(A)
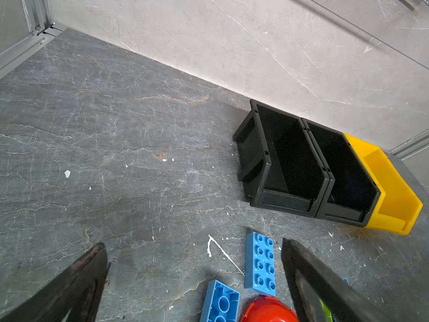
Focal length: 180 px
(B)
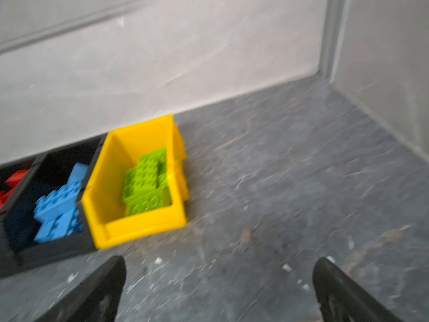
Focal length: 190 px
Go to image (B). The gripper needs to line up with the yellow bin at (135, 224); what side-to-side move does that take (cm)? 10.7 to the left
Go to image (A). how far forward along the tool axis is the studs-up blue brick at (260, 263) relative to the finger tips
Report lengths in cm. 8.7
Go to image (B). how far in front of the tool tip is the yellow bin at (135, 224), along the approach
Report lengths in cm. 12.5
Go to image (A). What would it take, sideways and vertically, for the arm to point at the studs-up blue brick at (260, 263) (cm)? 8.4 to the right, then 13.9 down
